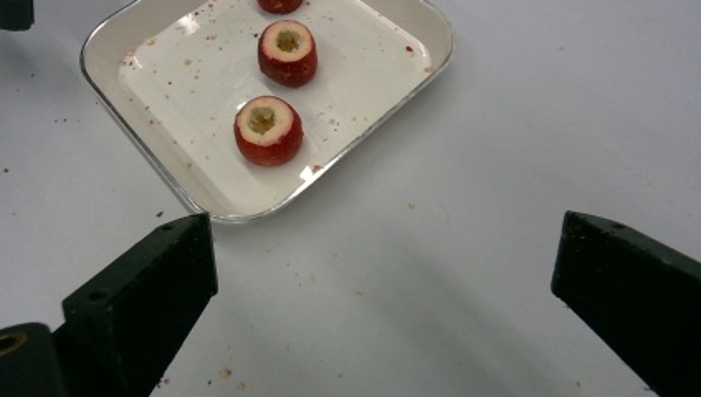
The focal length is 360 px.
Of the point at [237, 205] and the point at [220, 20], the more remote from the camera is the point at [220, 20].
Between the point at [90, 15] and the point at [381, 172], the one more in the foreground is the point at [381, 172].
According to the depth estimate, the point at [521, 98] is 17.8 cm from the camera.
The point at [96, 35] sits 18.6 cm from the camera.
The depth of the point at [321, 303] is 14.6 cm.
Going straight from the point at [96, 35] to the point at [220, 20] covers 6.4 cm.
